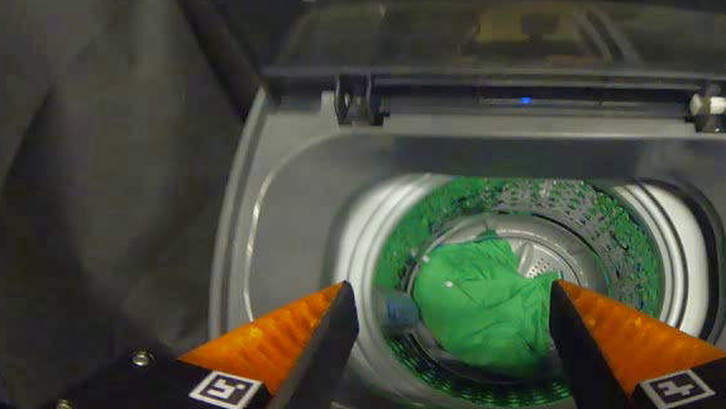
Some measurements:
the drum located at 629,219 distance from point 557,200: 6.0 centimetres.
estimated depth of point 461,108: 25.8 centimetres.
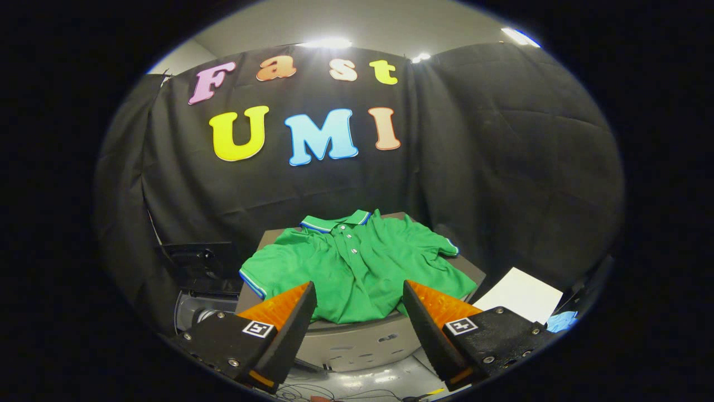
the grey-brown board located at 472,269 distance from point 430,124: 102.3 centimetres.
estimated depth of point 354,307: 18.7 centimetres.
